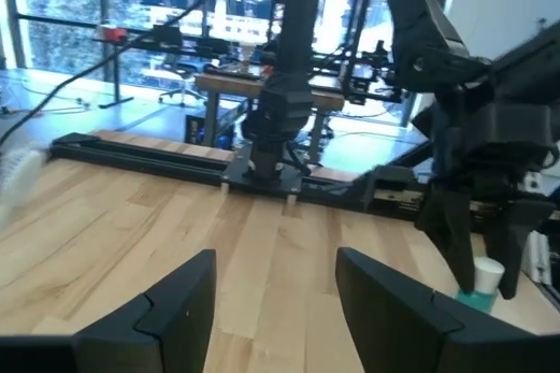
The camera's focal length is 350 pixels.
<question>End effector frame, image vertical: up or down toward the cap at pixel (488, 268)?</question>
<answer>down</answer>
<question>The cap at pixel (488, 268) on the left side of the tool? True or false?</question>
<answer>false</answer>
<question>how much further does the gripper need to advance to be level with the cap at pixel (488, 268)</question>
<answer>13.3 centimetres</answer>
